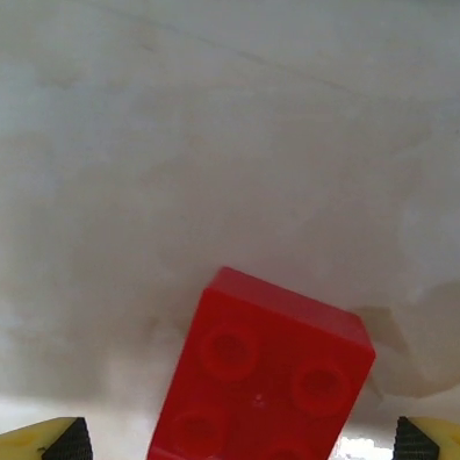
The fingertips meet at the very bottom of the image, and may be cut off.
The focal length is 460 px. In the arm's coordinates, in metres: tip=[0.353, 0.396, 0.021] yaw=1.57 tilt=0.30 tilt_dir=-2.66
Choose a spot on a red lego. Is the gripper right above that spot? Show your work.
Red lego: at (263, 393)
Where the gripper would land: (243, 440)
Error right in the picture ≈ 0.005 m
Error up in the picture ≈ 0.016 m
Picture right, in the arm's axes = (cos(yaw), sin(yaw)) = (cos(1.57), sin(1.57)) = (0.001, 1.000)
Picture up, in the arm's axes = (-sin(yaw), cos(yaw)) = (-1.000, 0.001)
Move = error right · picture right + error up · picture up = 0.005 · (0.001, 1.000) + 0.016 · (-1.000, 0.001) = (-0.016, 0.005) m
New position = tip + move = (0.353, 0.396) + (-0.016, 0.005) = (0.337, 0.401) m
Length of the move = √((-0.016)² + 0.005²) = 0.017 m
Lined up (within 0.02 m)? 0.017 < 0.02, so yes
